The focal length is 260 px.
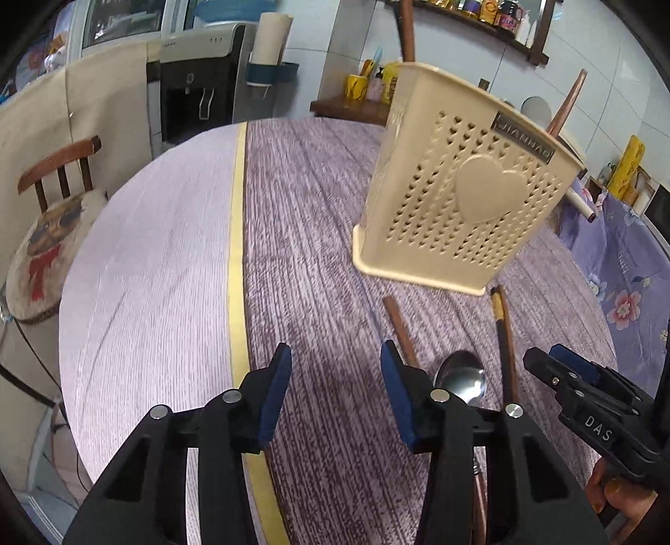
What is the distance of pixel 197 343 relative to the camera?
0.136 meters

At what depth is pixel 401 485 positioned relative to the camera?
10.5 cm

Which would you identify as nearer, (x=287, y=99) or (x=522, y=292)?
(x=522, y=292)

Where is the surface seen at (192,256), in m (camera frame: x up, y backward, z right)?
(0.020, -0.177, -0.111)

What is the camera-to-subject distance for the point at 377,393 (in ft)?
0.463

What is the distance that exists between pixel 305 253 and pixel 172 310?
0.110 metres

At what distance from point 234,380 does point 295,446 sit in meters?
0.049

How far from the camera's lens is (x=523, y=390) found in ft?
0.513

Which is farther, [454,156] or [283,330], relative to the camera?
[283,330]

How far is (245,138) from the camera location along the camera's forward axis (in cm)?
33.8

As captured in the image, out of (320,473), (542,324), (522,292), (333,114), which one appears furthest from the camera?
(333,114)

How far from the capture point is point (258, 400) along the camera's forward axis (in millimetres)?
77

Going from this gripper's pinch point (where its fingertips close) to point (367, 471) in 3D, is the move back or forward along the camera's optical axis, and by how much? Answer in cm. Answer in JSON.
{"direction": "back", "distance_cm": 2.2}

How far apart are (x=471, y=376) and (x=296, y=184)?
9.88 inches

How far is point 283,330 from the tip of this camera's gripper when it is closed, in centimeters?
4.1

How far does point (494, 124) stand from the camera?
10.1 cm

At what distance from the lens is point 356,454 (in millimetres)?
115

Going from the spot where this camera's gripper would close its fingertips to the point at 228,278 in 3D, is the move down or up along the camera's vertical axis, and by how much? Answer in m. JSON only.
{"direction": "up", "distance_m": 0.037}

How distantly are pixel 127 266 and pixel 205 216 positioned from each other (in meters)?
0.084

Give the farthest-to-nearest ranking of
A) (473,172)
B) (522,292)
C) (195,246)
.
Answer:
(522,292) > (195,246) > (473,172)

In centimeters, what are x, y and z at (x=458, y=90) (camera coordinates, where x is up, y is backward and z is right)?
(9.6, -9.1, 6.2)

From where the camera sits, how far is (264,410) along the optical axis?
0.074 meters

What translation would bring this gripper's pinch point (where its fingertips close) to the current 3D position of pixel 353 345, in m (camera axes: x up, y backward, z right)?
(-0.006, -0.029, 0.011)

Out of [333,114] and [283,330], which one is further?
[333,114]

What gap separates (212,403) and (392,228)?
15.2 cm

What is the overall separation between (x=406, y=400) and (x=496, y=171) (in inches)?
5.40

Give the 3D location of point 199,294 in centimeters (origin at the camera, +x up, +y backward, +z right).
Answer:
(-0.8, -15.8, -9.3)
